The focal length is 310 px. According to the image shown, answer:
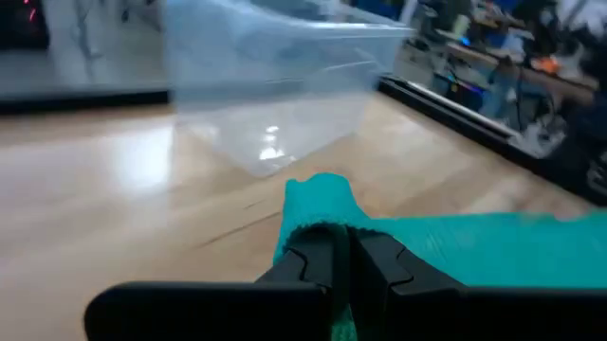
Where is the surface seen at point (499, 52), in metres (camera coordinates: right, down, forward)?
(1.206, -0.749, 1.892)

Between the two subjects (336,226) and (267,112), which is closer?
(336,226)

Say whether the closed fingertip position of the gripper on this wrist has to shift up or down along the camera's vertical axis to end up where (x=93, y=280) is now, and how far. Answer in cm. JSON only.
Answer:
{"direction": "down", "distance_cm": 4.5}

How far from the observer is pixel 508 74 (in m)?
1.672

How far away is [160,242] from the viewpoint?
212 mm

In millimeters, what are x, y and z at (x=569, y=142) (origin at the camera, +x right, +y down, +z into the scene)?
(391, -45, 450)

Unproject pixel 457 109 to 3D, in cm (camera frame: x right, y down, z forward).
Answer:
(29.4, -12.3, 59.1)

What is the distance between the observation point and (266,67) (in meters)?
0.235

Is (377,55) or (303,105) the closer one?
(303,105)

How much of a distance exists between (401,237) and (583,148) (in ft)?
1.205

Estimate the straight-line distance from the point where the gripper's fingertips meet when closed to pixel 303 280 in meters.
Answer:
0.051

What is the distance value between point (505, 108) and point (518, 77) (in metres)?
0.228

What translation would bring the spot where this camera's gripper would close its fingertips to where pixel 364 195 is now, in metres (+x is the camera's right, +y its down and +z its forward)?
(0.051, 0.005, 0.209)

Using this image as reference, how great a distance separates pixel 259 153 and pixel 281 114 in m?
0.045

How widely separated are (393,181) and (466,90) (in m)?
1.997

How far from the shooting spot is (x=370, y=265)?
69mm

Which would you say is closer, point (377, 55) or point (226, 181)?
point (226, 181)

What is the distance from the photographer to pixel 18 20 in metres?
2.292

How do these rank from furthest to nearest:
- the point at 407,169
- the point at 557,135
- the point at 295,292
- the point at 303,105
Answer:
the point at 557,135, the point at 407,169, the point at 303,105, the point at 295,292

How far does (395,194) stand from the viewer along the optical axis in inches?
13.15

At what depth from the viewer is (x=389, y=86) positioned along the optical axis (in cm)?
63.1

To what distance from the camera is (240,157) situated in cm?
30.6

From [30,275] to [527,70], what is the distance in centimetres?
205.1

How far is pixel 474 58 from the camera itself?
5.832 feet

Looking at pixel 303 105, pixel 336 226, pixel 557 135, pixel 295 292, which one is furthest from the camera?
pixel 557 135

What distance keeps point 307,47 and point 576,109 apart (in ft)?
1.472

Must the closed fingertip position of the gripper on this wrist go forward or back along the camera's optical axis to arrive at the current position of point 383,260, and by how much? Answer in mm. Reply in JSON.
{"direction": "back", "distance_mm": 42}
